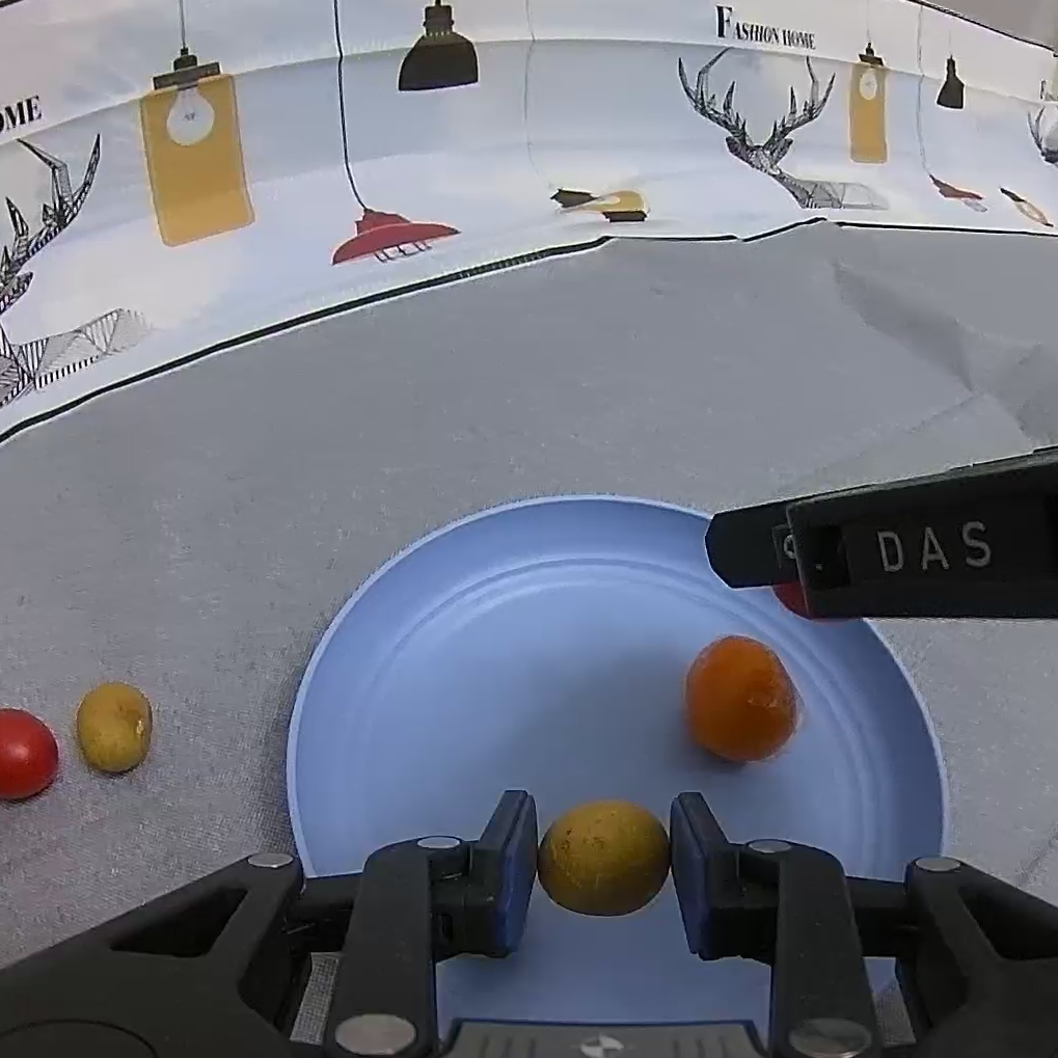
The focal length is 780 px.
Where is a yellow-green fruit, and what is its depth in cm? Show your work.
Position in the image: (602, 856)
Edge pixels: (603, 801), (603, 916)
Span in pixels = 916 - 801 = 115 px
Real span ≈ 2.2 cm
Distance from the camera = focal length · real span / span in pixels = 780 · 2.2 / 115 = 14.9 cm
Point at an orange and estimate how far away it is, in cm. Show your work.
Position in the image: (740, 698)
Edge pixels: (741, 635), (741, 764)
Span in pixels = 764 - 635 = 129 px
Real span ≈ 4.1 cm
Distance from the camera = focal length · real span / span in pixels = 780 · 4.1 / 129 = 24.8 cm
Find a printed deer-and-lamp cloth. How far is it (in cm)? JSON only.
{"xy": [316, 169], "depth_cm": 41.0}
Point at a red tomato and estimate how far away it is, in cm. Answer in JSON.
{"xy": [12, 752], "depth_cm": 18.4}
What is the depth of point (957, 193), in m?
0.688
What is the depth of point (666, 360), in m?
0.378
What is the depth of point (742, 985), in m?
0.202
